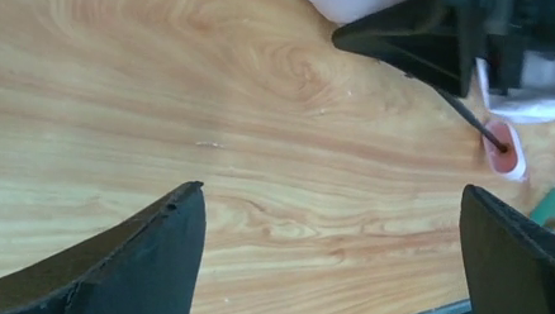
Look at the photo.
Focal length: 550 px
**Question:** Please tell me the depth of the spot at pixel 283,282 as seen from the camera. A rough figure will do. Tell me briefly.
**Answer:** Maybe 322 mm.

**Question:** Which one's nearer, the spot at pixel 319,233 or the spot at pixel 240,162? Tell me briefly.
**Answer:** The spot at pixel 240,162 is the nearer one.

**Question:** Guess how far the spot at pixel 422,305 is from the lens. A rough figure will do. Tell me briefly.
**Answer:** Somewhere near 453 mm.

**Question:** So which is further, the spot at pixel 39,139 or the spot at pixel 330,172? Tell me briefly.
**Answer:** My answer is the spot at pixel 330,172.

